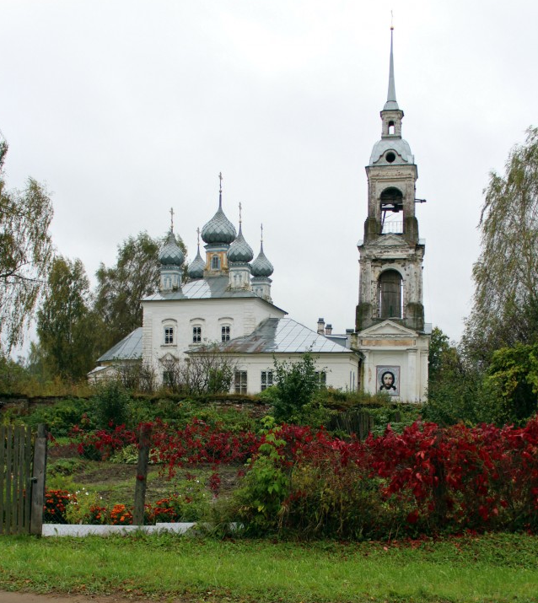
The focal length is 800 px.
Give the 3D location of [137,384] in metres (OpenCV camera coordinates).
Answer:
(-4.95, 3.13, 29.88)

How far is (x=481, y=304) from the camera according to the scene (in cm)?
2943

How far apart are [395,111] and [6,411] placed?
90.2 ft

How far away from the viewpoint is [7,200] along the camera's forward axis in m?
26.6

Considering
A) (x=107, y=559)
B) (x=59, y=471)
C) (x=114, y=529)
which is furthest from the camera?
(x=59, y=471)

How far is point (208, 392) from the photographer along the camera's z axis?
28.0 m

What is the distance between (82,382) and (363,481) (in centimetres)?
2621

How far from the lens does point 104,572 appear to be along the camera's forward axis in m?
7.80

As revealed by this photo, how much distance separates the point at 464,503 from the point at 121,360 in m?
30.7

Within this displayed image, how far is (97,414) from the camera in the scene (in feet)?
71.4

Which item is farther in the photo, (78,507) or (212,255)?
(212,255)

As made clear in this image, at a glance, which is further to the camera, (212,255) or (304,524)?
(212,255)

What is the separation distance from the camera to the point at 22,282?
1041 inches

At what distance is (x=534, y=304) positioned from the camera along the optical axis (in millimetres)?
26099

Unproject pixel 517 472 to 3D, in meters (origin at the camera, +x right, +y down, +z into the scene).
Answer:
(3.03, 2.09, 9.68)

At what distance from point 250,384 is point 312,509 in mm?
30556

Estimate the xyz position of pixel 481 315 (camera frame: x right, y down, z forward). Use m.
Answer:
(7.86, 0.53, 29.34)

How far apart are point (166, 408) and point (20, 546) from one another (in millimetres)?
15361

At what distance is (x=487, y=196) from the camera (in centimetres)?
3106

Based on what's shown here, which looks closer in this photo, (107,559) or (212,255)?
(107,559)

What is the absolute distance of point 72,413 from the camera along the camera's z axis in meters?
23.9

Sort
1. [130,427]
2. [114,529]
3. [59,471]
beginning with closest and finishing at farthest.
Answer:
[114,529]
[59,471]
[130,427]

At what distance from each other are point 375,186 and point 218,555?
113 ft
